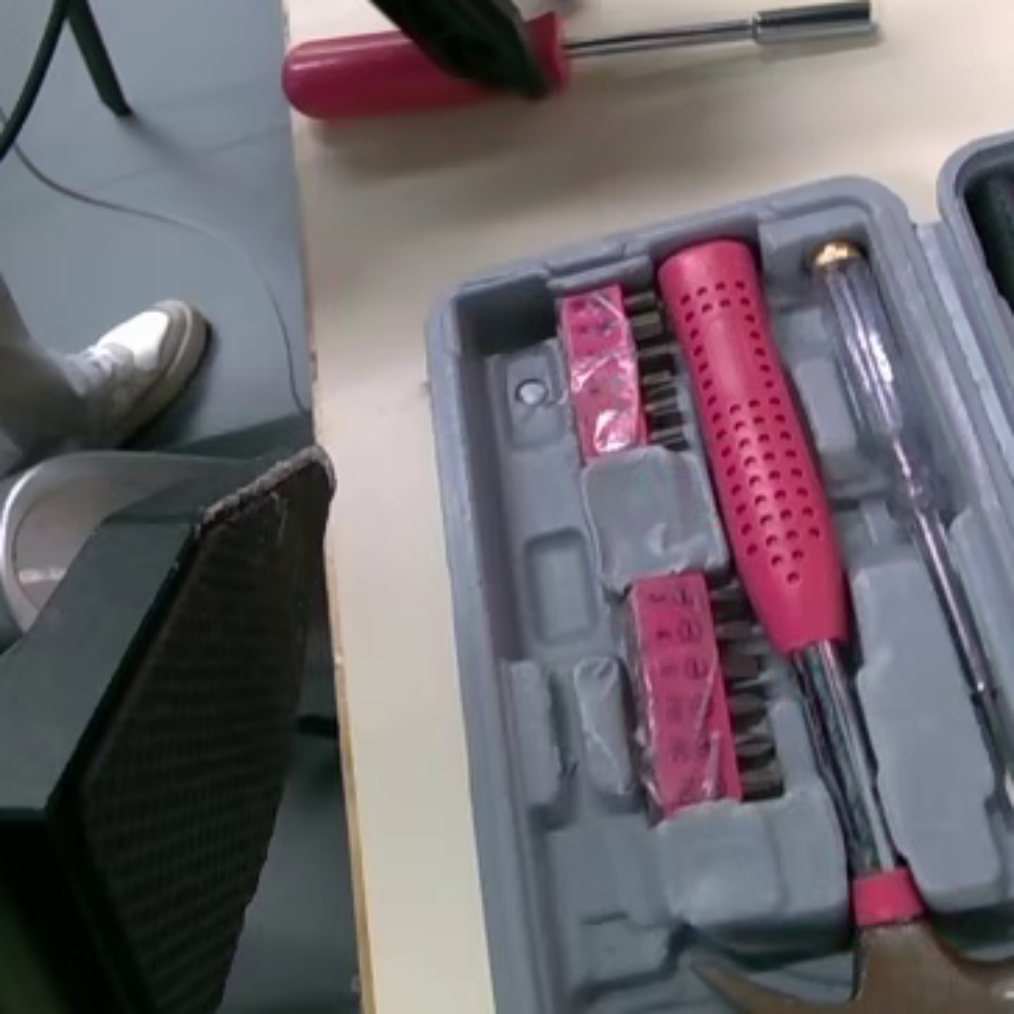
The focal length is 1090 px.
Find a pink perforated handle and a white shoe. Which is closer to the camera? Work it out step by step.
Pink perforated handle: at (759, 452), depth ≈ 23.8 cm
White shoe: at (140, 363), depth ≈ 116.8 cm
Compare the depths: 23.8 < 116.8
Closer: pink perforated handle
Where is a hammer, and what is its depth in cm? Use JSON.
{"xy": [926, 1001], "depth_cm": 18.7}
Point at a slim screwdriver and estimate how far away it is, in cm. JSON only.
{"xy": [357, 76], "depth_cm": 32.3}
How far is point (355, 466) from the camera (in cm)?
27.6
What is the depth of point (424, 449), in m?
0.275
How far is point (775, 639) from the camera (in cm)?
22.4
